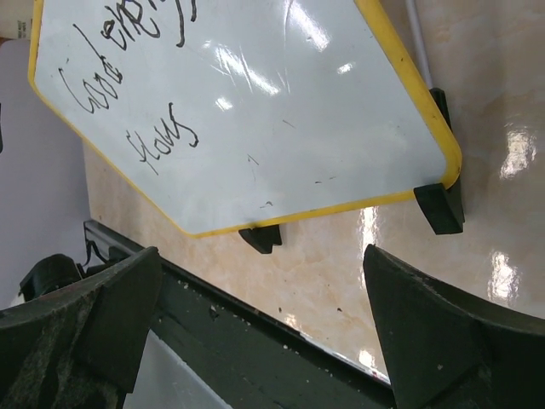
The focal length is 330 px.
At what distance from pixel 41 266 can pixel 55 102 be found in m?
0.291

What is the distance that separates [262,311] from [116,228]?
0.421 m

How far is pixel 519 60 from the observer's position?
0.155 m

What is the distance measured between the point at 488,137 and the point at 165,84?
0.616ft

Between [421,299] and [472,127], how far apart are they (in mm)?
123

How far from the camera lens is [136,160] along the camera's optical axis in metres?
0.302

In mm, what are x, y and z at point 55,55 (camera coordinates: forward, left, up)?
(249, 163, 114)

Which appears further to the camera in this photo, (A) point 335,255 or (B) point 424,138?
(A) point 335,255

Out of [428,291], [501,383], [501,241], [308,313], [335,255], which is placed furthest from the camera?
[308,313]

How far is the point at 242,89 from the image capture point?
18.1 cm

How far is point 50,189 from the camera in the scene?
29.11 inches

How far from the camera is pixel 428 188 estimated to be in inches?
6.17

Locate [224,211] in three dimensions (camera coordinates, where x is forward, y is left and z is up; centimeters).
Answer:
(28.9, 4.1, -0.4)

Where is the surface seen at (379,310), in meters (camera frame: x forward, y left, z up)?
(0.123, -0.040, -0.038)

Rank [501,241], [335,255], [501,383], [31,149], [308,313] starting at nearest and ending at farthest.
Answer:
[501,383] → [501,241] → [335,255] → [308,313] → [31,149]

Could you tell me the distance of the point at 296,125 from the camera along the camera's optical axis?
180 mm

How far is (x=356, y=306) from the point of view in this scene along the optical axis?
0.806 ft

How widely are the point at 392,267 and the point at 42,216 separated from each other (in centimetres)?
83.3

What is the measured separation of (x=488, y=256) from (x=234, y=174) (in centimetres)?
16.4

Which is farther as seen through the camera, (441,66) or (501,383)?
(441,66)

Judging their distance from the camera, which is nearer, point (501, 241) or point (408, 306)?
point (408, 306)

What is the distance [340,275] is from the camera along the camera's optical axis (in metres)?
0.253

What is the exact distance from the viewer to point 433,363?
0.086 m
